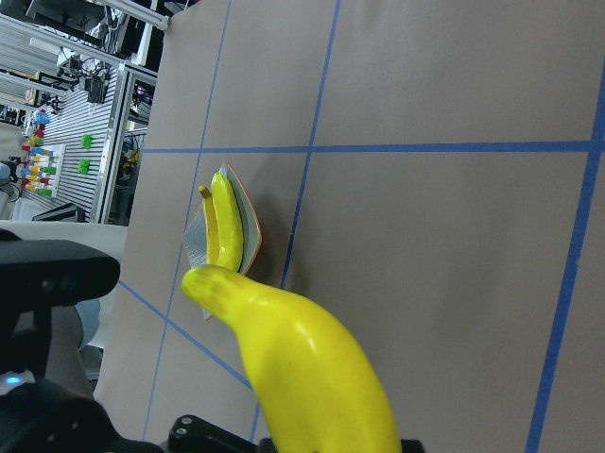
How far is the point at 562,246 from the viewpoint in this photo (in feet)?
1.278

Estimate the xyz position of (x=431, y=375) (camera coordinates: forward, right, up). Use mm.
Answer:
(472, 139, -163)

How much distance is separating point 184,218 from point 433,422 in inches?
28.68

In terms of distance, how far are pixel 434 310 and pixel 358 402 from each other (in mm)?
368

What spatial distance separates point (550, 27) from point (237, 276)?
425 mm

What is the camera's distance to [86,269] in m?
0.199

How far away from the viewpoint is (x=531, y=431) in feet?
1.269

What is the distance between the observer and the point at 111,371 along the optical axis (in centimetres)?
125.6

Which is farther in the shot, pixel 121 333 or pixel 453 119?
pixel 121 333

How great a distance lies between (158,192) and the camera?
3.850ft

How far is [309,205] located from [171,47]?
2.800ft

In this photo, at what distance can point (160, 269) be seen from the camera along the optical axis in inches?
42.80

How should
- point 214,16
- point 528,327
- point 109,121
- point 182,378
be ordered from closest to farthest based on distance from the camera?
point 528,327
point 182,378
point 214,16
point 109,121

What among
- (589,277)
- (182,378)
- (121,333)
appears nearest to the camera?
(589,277)

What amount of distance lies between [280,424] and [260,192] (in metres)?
0.652

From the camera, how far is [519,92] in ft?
1.446

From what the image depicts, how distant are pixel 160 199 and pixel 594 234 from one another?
100.5 cm

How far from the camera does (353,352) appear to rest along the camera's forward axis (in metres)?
0.147

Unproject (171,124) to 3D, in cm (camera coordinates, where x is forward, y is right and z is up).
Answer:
(117.2, -35.2, 27.2)

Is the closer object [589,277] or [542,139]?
[589,277]

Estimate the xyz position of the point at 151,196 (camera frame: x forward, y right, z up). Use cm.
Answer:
(120.8, -41.8, 7.9)

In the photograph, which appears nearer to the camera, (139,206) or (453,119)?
(453,119)

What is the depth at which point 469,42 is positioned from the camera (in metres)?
0.495
